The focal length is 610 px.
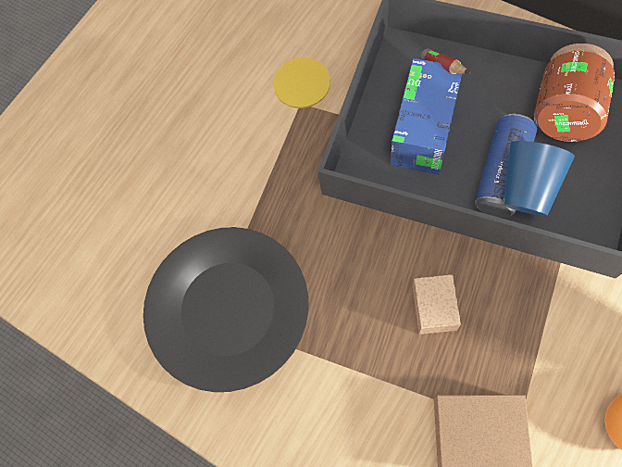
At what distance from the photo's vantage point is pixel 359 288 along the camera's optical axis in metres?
0.811

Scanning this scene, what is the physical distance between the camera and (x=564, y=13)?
3.607ft

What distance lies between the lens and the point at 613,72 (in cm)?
79.1

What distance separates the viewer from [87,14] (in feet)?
3.311

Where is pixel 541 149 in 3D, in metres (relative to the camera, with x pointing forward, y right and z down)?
(0.716, 0.270, -0.098)

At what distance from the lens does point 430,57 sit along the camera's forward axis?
33.23 inches

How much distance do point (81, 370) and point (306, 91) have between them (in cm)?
50.3

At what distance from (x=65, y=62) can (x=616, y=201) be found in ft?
2.787

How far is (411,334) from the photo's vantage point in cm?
78.4

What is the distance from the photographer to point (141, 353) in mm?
810

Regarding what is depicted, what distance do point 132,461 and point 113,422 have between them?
116mm

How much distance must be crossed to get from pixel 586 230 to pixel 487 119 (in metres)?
0.205

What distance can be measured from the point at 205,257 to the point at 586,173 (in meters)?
0.531

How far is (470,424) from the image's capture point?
2.295ft

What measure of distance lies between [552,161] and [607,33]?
0.519 m

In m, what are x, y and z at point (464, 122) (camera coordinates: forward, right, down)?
(0.875, 0.219, -0.158)

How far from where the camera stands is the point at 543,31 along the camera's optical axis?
84.0 cm

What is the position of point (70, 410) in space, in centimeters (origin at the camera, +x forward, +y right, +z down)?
(163.0, -63.7, 46.8)
